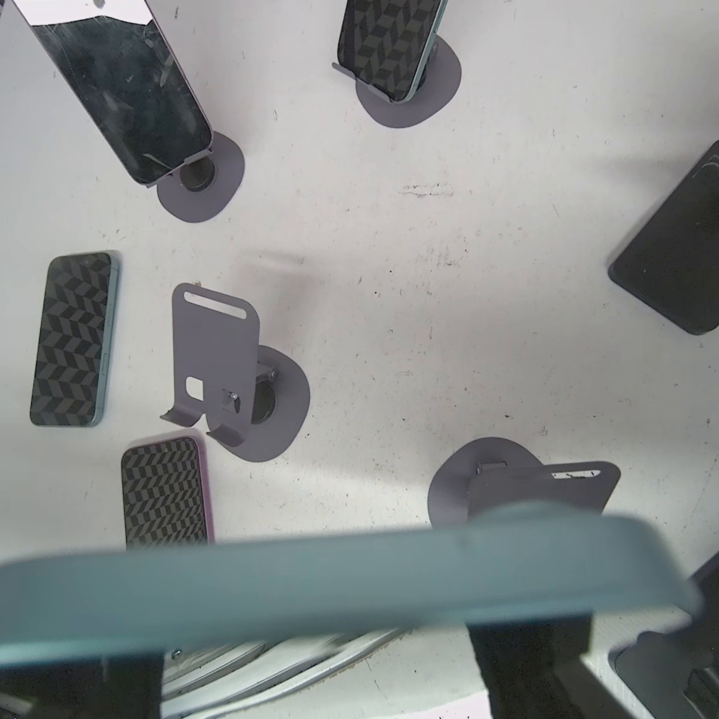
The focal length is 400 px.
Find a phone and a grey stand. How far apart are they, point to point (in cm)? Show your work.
Phone: pixel (76, 323), depth ≈ 36.8 cm
Grey stand: pixel (252, 368), depth ≈ 24.3 cm
Difference in the image plane ≈ 18.2 cm
Depth difference = 36.8 - 24.3 = 12.5 cm
Straight-line distance = √(difference in the image plane² + depth difference²) = √(18.2² + 12.5²) = 22.1 cm
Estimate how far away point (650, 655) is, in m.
0.23
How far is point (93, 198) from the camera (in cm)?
40.3
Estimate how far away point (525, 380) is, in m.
0.28
